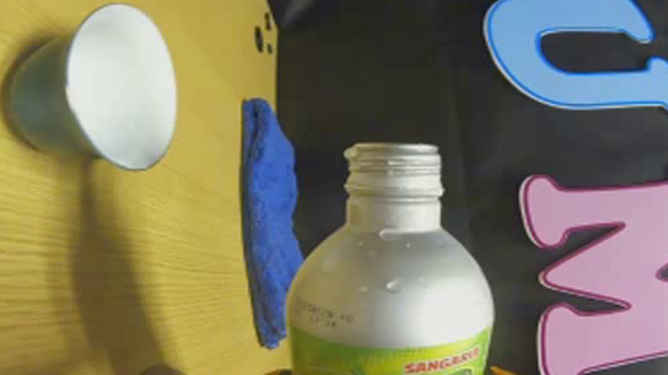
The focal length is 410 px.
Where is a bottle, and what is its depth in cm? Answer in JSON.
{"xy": [386, 293], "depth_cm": 10.5}
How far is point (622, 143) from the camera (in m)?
0.508
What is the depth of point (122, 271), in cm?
17.3
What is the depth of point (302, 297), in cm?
11.4
